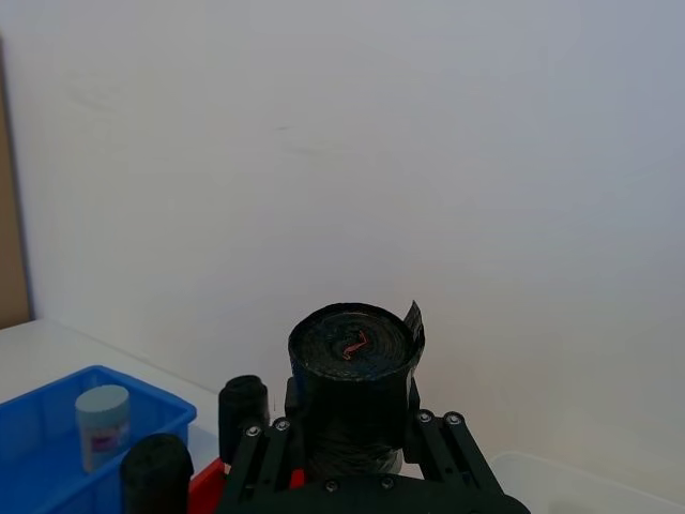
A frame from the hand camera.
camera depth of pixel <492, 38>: 35.6 cm
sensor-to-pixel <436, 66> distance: 38.3 cm
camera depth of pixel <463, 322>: 41.0 cm
